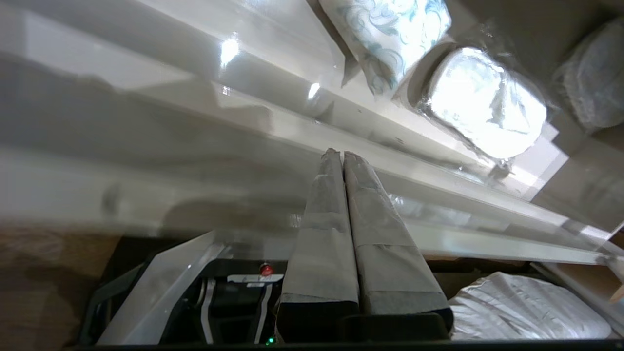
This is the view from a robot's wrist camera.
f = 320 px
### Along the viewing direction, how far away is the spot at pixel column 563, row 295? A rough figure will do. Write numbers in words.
One hundred eighty-two centimetres

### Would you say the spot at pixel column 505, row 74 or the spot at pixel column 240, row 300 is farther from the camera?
The spot at pixel column 240, row 300

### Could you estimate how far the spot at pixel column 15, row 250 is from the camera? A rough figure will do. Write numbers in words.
Sixty-seven centimetres

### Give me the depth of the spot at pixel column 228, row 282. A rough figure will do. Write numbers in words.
Seventy-two centimetres

